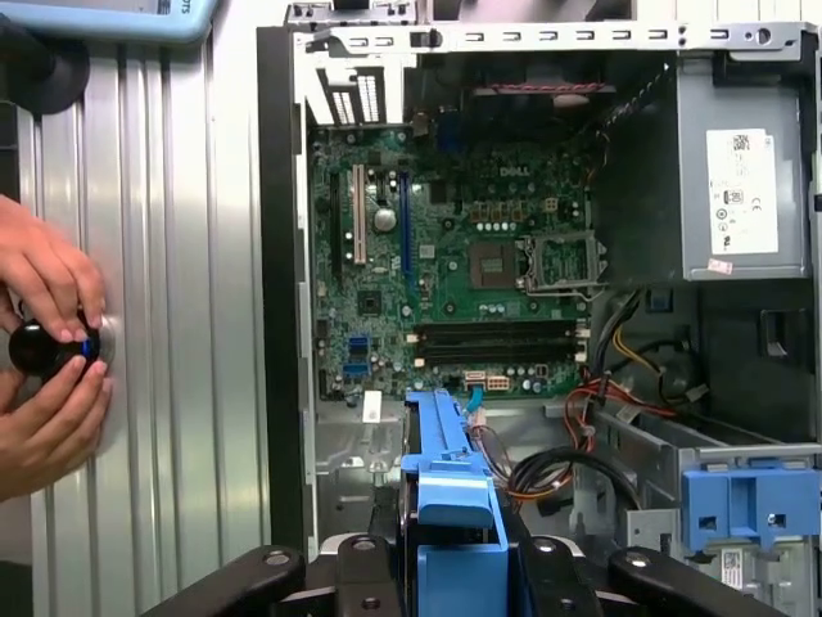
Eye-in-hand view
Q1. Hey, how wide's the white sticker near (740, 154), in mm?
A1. Something like 42 millimetres.

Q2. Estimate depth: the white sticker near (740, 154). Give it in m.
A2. Roughly 0.316 metres from the viewpoint.

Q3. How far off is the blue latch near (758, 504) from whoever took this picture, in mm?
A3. The depth is 304 millimetres.

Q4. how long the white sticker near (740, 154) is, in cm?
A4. Estimated 7.8 centimetres.

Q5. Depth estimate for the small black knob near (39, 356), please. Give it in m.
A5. About 0.416 metres from the camera.

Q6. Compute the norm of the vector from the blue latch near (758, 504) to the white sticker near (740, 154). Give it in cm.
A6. approx 21.5 centimetres

